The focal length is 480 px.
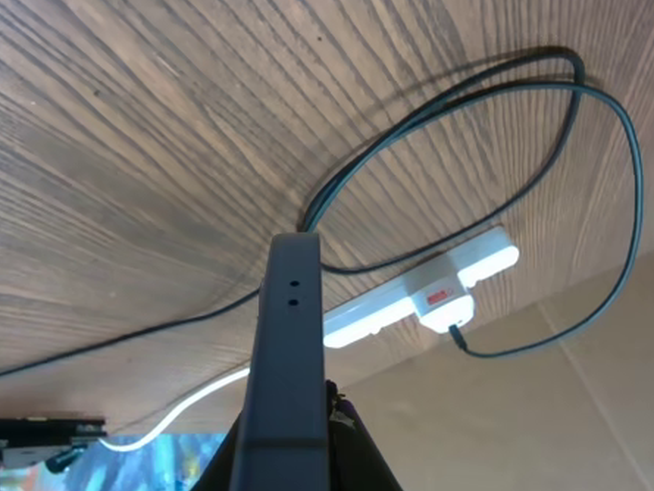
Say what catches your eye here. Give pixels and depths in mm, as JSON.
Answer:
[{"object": "socket", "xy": [491, 262], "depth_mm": 448}, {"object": "red switch", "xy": [437, 299], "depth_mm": 428}]

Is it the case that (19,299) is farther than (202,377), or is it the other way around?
(202,377)

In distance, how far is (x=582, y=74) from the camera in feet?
0.921

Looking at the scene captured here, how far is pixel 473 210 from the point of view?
0.395 metres

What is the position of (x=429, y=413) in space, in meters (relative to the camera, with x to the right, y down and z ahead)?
(0.169, 0.278, 0.790)

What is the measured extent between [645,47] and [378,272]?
24.9 centimetres

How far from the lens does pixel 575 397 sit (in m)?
0.724

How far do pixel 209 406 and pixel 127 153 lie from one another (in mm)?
501

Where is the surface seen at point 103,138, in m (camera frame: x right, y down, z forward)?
(-0.096, -0.046, 0.200)

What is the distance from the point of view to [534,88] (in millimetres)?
269

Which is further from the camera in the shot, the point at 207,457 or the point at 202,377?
the point at 207,457

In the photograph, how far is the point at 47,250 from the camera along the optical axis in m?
0.250

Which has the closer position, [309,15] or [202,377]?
[309,15]

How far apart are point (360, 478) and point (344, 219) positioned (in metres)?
0.276

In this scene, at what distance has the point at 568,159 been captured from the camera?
375 mm

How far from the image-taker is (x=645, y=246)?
0.710 meters

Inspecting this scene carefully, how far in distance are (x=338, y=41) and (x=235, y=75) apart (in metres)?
0.046

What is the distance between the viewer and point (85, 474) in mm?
1038
